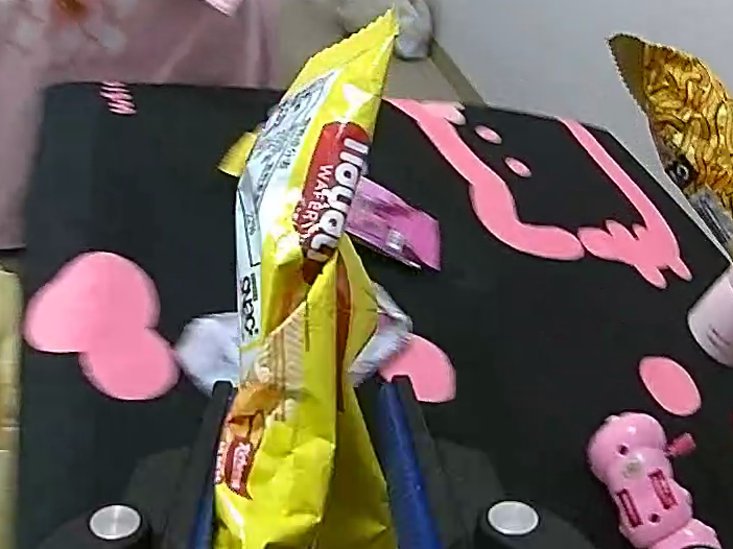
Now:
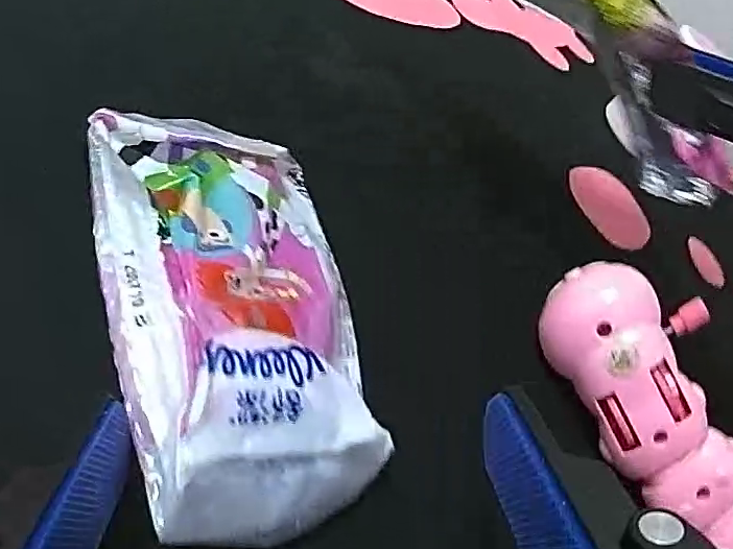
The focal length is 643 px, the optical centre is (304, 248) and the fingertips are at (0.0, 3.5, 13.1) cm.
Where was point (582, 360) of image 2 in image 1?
[609, 470]
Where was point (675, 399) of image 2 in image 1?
[665, 494]
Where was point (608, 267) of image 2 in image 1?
[636, 415]
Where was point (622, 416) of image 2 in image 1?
[631, 505]
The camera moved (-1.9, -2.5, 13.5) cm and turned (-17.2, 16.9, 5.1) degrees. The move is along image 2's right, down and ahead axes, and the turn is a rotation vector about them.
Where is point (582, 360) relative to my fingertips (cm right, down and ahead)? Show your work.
Match in image 1: (609, 470)
Lens distortion: too large to triangulate
Estimated depth: about 16.8 cm
Right of the camera: about 7.8 cm
Down from the camera: about 3.2 cm
Offset = (right, down, depth) - fingertips = (7.8, 3.2, 16.8) - (0.0, 3.5, 13.1) = (7.8, -0.3, 3.7) cm
Between the fingers? no
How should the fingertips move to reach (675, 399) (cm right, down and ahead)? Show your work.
Match in image 1: (665, 494)
Lens distortion: too large to triangulate
Estimated depth: about 15.5 cm
Right of the camera: about 10.4 cm
Down from the camera: about 4.2 cm
Offset = (right, down, depth) - fingertips = (10.4, 4.2, 15.5) - (0.0, 3.5, 13.1) = (10.4, 0.7, 2.4) cm
Between the fingers? no
